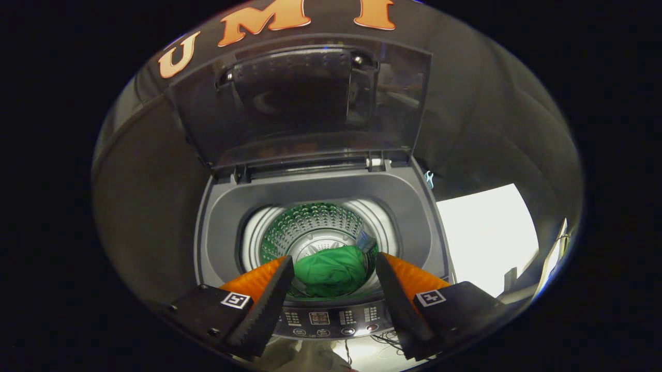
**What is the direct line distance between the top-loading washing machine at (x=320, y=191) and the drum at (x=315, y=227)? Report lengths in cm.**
It comes to 8.2 centimetres.

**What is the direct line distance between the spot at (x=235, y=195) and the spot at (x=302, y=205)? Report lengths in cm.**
It comes to 12.7 centimetres.

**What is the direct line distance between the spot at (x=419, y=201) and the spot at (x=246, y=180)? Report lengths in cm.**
It comes to 28.9 centimetres.

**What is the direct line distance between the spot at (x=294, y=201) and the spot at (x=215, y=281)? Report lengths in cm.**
It comes to 22.2 centimetres.

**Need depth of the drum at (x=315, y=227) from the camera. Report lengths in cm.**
31.7 centimetres from the camera.

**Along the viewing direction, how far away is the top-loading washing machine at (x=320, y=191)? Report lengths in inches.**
Depth: 11.8 inches.

